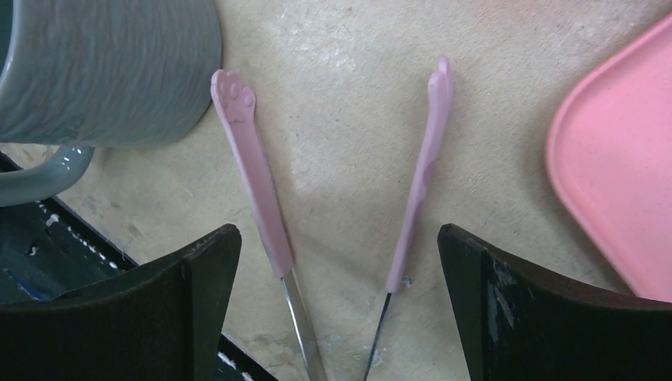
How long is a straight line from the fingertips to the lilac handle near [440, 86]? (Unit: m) 0.07
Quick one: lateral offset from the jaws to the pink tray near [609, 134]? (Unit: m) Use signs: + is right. 0.10
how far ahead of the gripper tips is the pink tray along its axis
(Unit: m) 0.02
